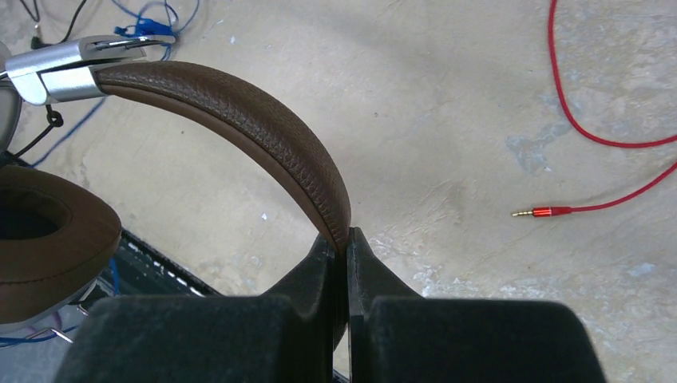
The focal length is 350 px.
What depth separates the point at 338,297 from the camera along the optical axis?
0.310 feet

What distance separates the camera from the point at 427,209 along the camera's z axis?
11.06 inches

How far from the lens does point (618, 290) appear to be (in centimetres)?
24.6

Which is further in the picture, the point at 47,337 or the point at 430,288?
the point at 47,337

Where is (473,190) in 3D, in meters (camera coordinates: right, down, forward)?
(0.099, -0.005, 0.269)

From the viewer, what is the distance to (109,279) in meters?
0.389

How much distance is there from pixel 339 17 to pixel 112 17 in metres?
0.249

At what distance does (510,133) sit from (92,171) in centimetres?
42.9

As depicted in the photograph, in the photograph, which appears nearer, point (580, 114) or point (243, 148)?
point (243, 148)

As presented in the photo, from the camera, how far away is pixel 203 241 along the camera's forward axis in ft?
1.151

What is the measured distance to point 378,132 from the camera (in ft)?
0.938

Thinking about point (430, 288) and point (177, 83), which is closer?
point (177, 83)

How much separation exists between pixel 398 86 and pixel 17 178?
0.241m

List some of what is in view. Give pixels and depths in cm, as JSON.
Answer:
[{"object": "brown headphones", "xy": [239, 112], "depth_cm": 10.3}]

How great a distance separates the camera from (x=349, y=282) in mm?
87

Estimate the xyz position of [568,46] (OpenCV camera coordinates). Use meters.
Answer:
(0.157, -0.105, 0.240)

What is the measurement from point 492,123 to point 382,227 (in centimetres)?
11.9

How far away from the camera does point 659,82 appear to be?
22.7 centimetres
